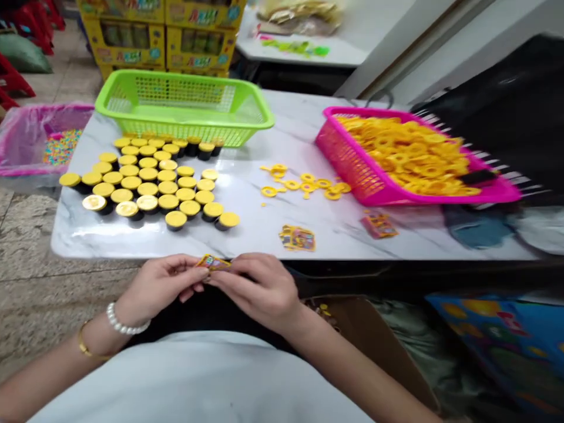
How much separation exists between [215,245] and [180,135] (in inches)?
11.99

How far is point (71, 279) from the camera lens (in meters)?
0.535

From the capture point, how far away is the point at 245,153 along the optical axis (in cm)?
44.3

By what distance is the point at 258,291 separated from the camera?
207 mm

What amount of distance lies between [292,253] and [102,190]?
0.338 metres

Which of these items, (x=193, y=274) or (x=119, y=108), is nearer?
(x=193, y=274)

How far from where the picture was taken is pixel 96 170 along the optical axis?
0.657 feet

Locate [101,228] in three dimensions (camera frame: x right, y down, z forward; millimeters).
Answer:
(-264, 36, 200)

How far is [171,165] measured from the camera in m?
0.277

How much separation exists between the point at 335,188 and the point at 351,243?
154 millimetres

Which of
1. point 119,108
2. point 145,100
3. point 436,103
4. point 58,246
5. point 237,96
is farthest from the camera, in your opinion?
point 436,103

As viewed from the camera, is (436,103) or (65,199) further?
(436,103)

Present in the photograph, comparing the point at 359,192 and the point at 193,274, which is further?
the point at 359,192

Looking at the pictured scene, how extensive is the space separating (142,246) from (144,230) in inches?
1.39

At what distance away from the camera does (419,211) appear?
593mm

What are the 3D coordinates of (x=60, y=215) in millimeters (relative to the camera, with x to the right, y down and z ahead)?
(-327, 8, 172)

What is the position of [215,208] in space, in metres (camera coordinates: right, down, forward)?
(-0.096, -0.005, 0.275)

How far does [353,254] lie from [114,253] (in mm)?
406

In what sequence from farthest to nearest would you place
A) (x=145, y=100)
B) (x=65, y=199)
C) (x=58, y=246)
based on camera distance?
(x=145, y=100), (x=65, y=199), (x=58, y=246)

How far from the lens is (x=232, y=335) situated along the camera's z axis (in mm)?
305

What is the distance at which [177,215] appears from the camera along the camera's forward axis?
236 millimetres

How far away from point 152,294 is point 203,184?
0.730 ft

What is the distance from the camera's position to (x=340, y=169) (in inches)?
20.73
